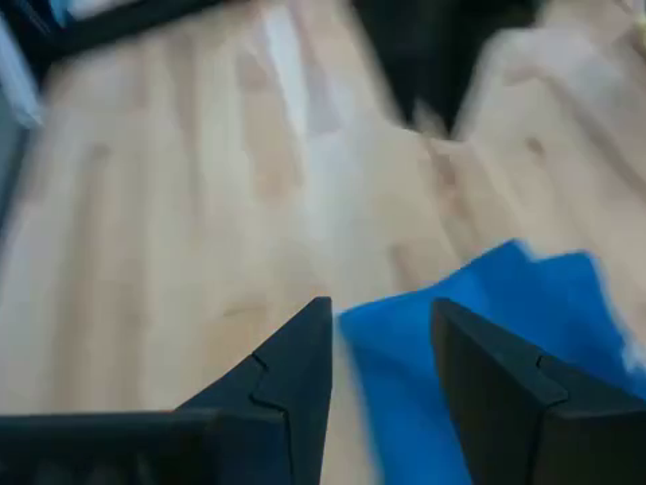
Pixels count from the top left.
**Question:** From this vantage point, how far off is pixel x=143, y=66 in centimeters? Round it. Digits only.
**Answer:** 52

**Question:** I'd like the distance from the camera to pixel x=633, y=361. [centimeters] Round it. Digits only.
**Answer:** 22

**Question:** From where the camera is, is pixel x=395, y=251 the more distant one compared to pixel x=526, y=59?
**Answer:** No.

**Question:** Quick one: depth of pixel x=250, y=144 in centimeters? Round it. Digits only.
**Answer:** 39

**Question:** Can you tell how far pixel x=564, y=329 is from the camera in centimeters? Round it. Digits only.
**Answer:** 23

**Question:** What's the spatial distance between pixel x=395, y=251 and pixel x=143, y=66 in centimeters? Round it. Digits only.
**Answer:** 40

**Question:** I'd like the distance from the camera to pixel x=144, y=93. [centimeters] Round it. Digits only.
**Answer:** 49

